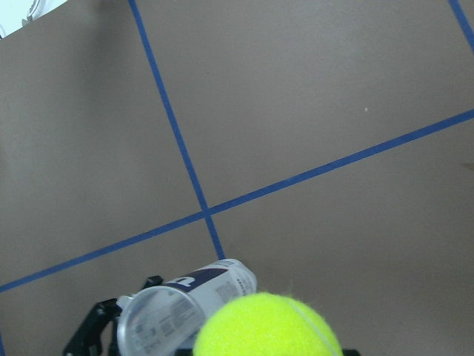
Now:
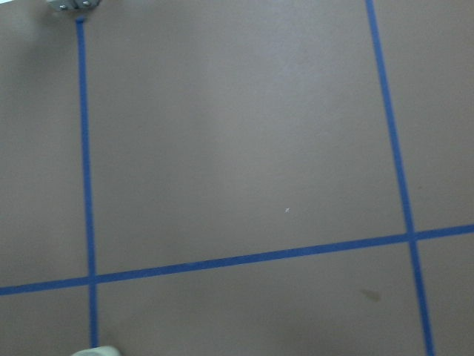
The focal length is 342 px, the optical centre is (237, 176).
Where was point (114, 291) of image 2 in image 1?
[226, 218]
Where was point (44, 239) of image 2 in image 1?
[158, 189]
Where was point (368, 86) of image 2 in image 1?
out of view
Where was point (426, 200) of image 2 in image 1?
out of view
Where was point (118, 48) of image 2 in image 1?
[169, 7]
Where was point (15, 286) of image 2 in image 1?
[147, 233]
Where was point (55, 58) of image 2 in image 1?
[120, 36]
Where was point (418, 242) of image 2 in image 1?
out of view
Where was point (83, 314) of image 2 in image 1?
[206, 242]
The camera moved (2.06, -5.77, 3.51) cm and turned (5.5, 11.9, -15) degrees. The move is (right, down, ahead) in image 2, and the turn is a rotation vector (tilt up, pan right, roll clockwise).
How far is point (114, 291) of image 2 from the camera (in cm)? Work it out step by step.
Match in image 1: (226, 218)
Lens distortion: small
With the camera's turn undone = (226, 218) rotated by (-5.5, -11.9, 15) degrees = (138, 239)
Disparity in y = 239 - 291 = -52 px
Pixels from centre = 239 - 176 = 63 px
Depth = (focal length * move down - pixels from centre * move ahead) / disparity = (342 * (-5.77) - 63 * 3.51) / (-52) = (-1973.34 - 221.13) / (-52) = -2194.47 / (-52) = 42.2 cm
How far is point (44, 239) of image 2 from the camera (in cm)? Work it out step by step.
Match in image 1: (158, 189)
Lens distortion: small
With the camera's turn undone = (158, 189) rotated by (-5.5, -11.9, 15) degrees = (73, 192)
Disparity in y = 192 - 239 = -47 px
Pixels from centre = 192 - 176 = 16 px
Depth = (focal length * move down - pixels from centre * move ahead) / disparity = (342 * (-5.77) - 16 * 3.51) / (-47) = (-1973.34 - 56.16) / (-47) = -2029.5 / (-47) = 43.2 cm
